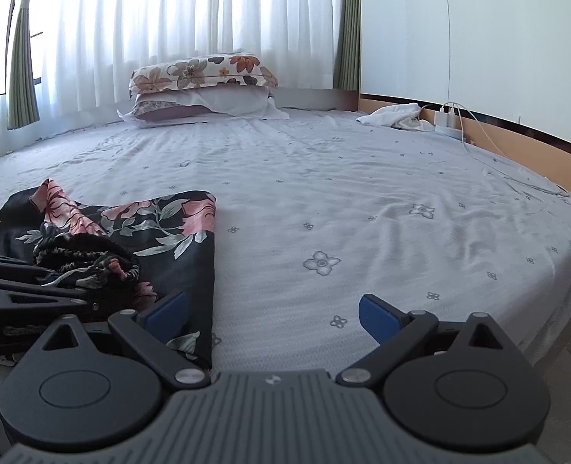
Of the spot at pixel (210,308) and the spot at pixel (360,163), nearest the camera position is the spot at pixel (210,308).
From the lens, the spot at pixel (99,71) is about 1284 mm away.
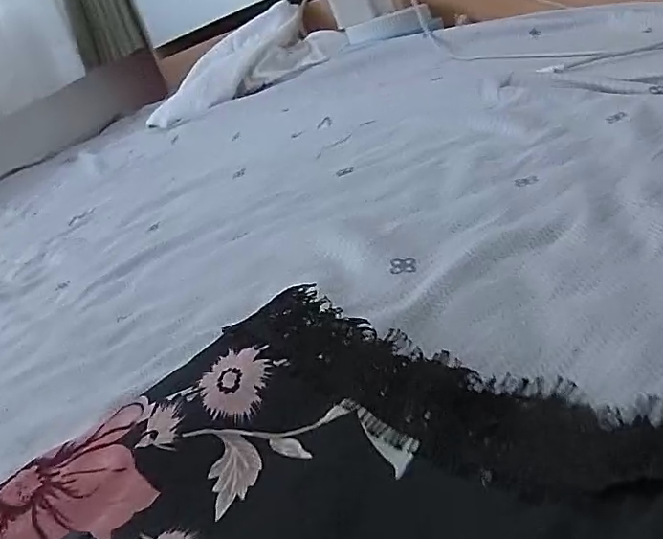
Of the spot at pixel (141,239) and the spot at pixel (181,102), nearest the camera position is the spot at pixel (141,239).
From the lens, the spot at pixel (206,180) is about 592 mm away.
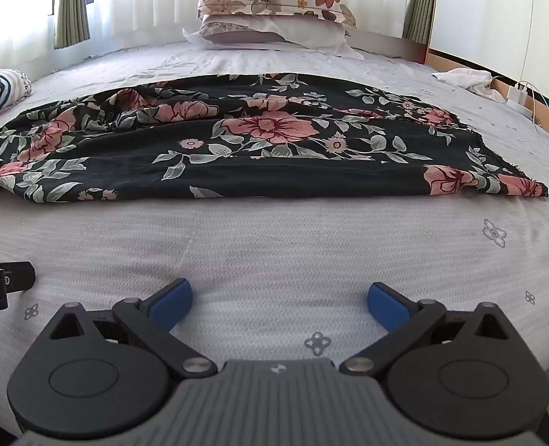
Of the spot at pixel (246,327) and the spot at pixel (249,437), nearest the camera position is the spot at pixel (249,437).
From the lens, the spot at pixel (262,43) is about 1038 mm away.
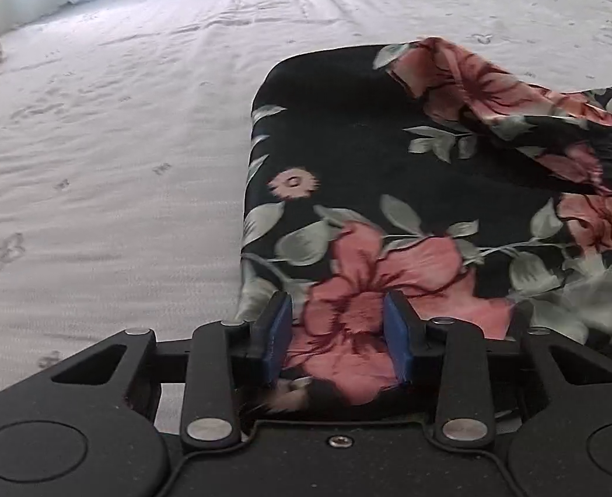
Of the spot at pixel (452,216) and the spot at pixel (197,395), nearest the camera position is the spot at pixel (197,395).
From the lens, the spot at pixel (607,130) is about 204 mm away.
